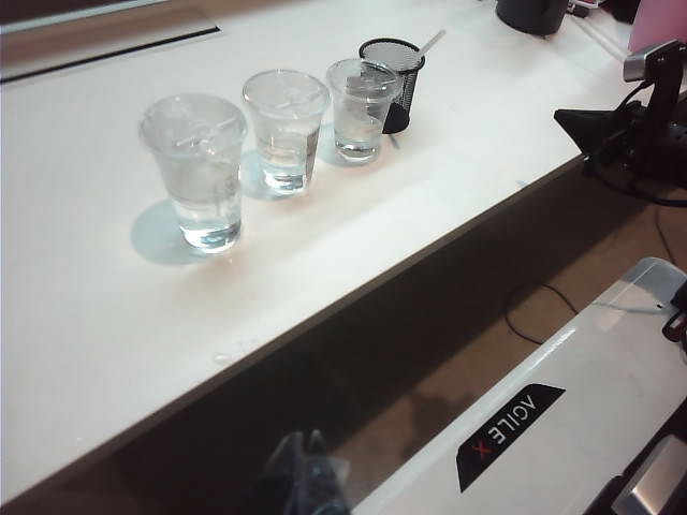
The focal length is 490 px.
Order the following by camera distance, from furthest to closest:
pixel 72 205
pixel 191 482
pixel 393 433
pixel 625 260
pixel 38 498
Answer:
pixel 625 260
pixel 393 433
pixel 191 482
pixel 72 205
pixel 38 498

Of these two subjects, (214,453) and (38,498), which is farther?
(214,453)

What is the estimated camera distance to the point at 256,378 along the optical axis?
123.3 centimetres

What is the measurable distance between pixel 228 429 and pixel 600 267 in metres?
1.261

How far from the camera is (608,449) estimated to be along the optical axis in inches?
17.80

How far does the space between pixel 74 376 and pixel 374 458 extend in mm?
845

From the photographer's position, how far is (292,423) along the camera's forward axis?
1.172 metres

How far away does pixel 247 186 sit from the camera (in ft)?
2.030

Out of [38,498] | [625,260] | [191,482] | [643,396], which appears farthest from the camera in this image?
[625,260]

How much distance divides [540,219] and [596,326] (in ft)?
4.178

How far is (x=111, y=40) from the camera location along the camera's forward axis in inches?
31.25

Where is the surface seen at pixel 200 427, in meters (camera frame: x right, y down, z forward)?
(-0.356, 0.394, 1.142)

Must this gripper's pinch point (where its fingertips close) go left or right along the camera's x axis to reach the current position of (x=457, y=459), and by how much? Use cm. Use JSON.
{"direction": "right", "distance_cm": 10.3}

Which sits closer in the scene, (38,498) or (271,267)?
(38,498)

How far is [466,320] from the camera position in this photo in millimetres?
1421

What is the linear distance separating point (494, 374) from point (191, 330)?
40.52 inches

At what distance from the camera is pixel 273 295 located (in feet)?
1.698

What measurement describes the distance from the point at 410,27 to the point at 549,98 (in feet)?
0.989

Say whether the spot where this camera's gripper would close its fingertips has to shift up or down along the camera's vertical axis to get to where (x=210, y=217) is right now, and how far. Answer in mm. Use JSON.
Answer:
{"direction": "up", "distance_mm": 81}

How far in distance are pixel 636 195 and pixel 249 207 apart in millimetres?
434

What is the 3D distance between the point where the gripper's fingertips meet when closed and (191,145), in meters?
0.394

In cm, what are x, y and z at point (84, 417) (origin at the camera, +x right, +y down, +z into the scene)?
(-22.9, 13.6, 41.8)

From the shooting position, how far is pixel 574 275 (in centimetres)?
158.2

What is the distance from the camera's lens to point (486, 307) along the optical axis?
1461mm

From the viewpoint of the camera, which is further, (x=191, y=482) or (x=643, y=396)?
(x=191, y=482)

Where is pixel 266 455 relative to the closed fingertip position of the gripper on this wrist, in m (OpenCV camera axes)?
(-0.187, 0.412, 1.024)

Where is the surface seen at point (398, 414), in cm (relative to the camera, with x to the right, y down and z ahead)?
(11.5, 38.9, 121.7)
